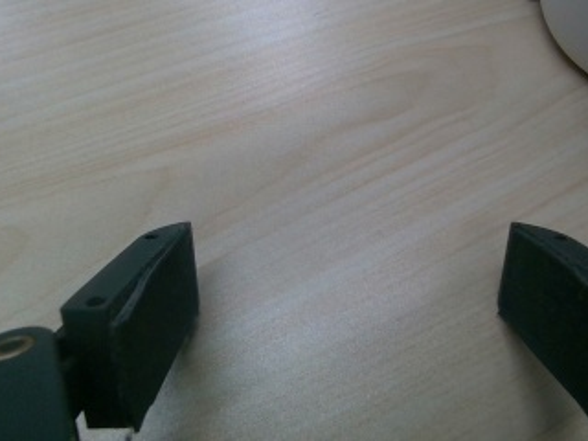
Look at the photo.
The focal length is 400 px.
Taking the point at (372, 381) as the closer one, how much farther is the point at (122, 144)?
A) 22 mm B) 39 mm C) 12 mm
B)
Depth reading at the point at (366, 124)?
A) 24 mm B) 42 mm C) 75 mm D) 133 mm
D)
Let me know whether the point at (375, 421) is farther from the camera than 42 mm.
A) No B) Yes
B)
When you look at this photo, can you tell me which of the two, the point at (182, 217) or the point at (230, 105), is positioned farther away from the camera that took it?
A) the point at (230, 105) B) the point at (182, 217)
A)
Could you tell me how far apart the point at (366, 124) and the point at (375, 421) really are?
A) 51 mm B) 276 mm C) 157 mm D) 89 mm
D)
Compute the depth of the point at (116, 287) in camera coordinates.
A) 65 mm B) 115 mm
A)
